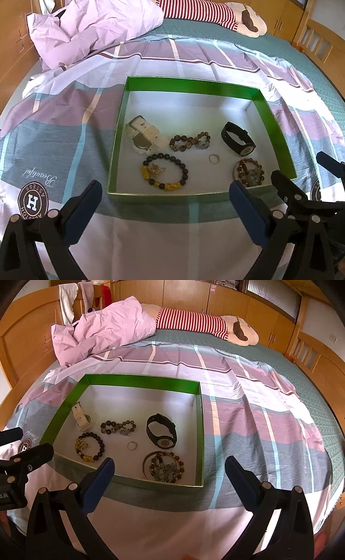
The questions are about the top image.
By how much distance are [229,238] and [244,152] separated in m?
0.155

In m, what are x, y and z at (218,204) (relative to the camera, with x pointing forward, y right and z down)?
(0.229, 0.074, 0.103)

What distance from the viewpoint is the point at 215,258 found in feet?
0.590

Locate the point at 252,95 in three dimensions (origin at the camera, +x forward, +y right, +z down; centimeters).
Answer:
(30.8, 18.0, -9.8)

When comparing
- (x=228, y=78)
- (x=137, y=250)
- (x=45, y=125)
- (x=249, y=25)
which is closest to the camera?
(x=137, y=250)

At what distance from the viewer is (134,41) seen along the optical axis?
0.470m

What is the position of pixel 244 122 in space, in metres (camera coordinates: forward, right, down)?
(0.330, 0.164, -0.039)

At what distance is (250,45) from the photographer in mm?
652

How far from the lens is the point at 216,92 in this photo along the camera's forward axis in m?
0.300

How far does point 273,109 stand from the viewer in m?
0.374

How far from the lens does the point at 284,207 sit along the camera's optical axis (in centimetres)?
22.9

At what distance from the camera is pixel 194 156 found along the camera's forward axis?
0.271 m

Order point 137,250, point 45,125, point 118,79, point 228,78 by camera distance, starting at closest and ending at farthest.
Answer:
point 137,250 → point 45,125 → point 118,79 → point 228,78

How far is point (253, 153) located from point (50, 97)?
0.469m

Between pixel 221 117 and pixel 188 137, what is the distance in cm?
9.9

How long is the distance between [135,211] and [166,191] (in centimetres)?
5.6

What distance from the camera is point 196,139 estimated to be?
0.276 meters

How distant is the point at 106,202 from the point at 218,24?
3.634 feet

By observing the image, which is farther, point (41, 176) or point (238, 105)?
point (238, 105)

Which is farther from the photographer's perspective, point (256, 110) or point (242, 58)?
point (242, 58)

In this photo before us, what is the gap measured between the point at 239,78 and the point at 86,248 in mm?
551

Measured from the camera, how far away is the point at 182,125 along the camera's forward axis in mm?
303

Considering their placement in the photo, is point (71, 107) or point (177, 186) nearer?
point (177, 186)
